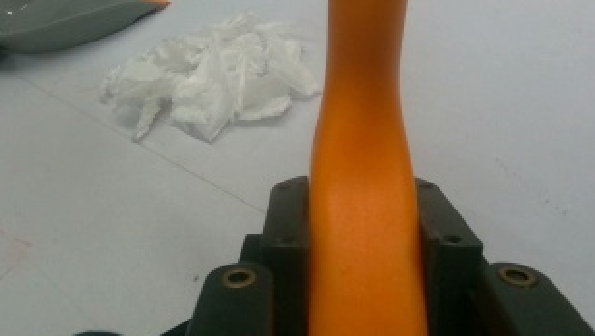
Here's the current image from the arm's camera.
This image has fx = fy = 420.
The surface at x=418, y=209 lies at a distance from the surface at x=487, y=136 of about 162 mm.
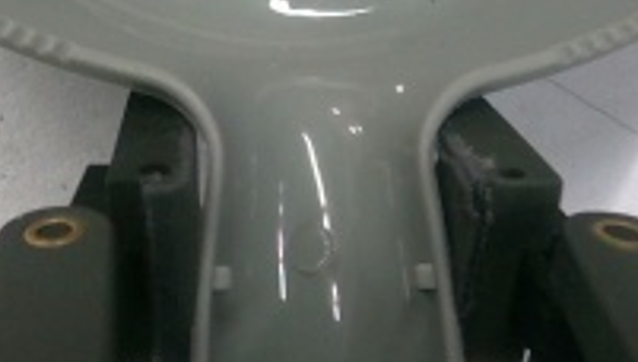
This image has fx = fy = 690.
The surface at x=560, y=36 lies at a distance from the surface at x=138, y=271 of about 63 mm.
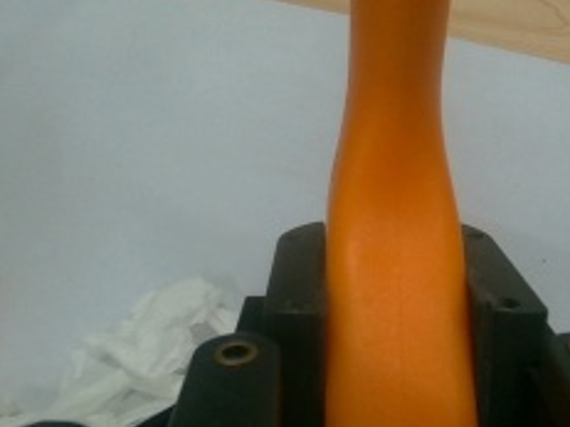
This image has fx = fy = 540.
The surface at x=171, y=53 lies at a distance from the surface at x=477, y=178 of about 190 mm.
